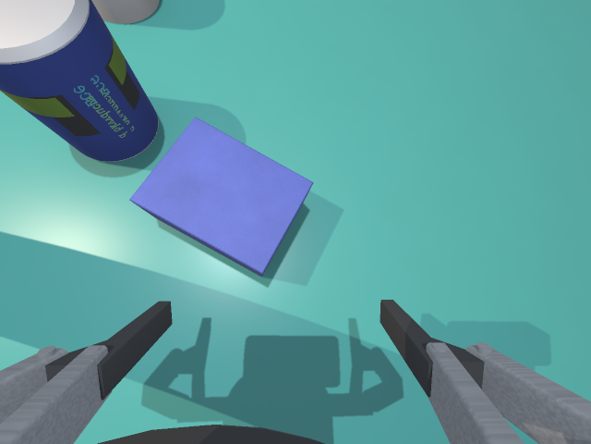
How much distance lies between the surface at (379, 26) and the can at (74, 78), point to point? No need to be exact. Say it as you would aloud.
thirty-two centimetres
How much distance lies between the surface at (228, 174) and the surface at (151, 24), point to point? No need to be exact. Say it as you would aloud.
twenty-two centimetres
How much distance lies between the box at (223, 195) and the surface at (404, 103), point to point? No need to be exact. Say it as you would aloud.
twenty-three centimetres
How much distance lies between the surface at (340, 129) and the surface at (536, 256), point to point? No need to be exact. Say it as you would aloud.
twenty-four centimetres
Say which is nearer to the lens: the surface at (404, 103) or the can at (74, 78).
the can at (74, 78)
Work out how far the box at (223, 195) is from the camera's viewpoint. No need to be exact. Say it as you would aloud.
eighteen centimetres
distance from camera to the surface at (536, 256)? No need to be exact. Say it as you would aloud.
twenty-six centimetres
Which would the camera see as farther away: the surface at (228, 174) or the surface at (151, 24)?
the surface at (151, 24)
